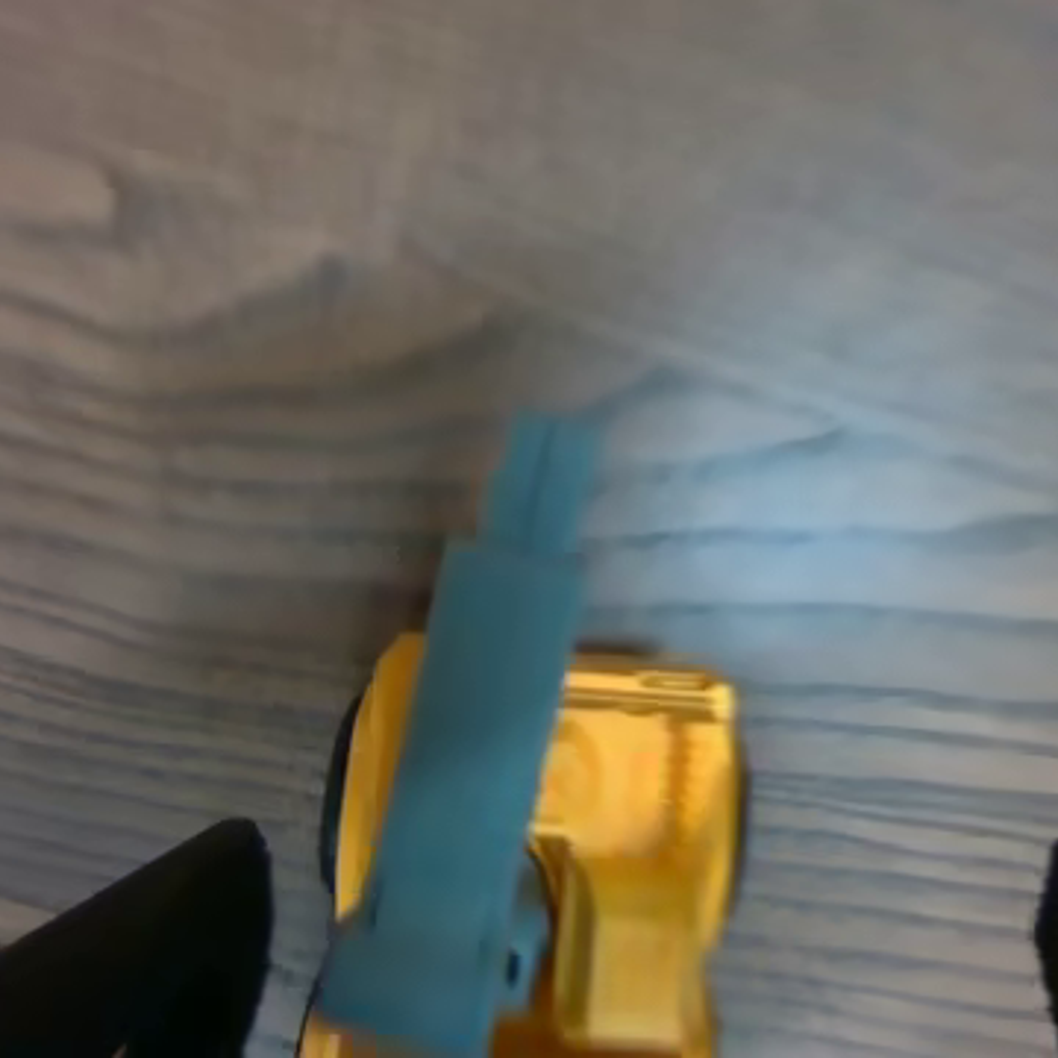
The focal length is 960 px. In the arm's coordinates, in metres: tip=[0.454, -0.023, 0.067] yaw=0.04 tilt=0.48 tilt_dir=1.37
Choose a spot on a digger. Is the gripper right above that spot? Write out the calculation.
Digger: pixel (598, 853)
Where the gripper would land: (635, 810)
Gap right in the image: about -0.004 m
Gap up in the image: about -0.005 m
Image right, in the arm's axes = (cos(yaw), sin(yaw)) = (cos(0.04), sin(0.04)) = (0.999, 0.040)
Image up, in the arm's axes = (-sin(yaw), cos(yaw)) = (-0.040, 0.999)
Move = gap right * image right + gap up * image up = -0.004 * (0.999, 0.040) + (-0.005) * (-0.040, 0.999) = (-0.004, -0.005) m
New position = tip + move = (0.454, -0.023) + (-0.004, -0.005) = (0.450, -0.028) m
Distance to move = sqrt((-0.004)^2 + (-0.005)^2) = 0.006 m
Lined up (within 0.02 m)? 0.006 < 0.02, so yes
